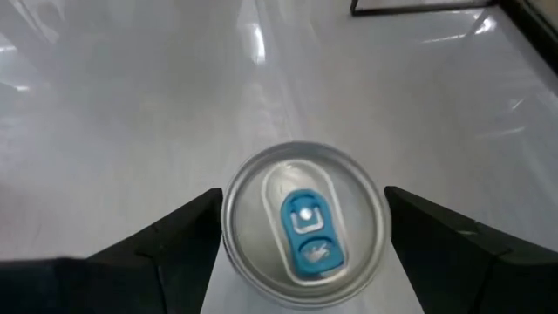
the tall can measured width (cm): 6
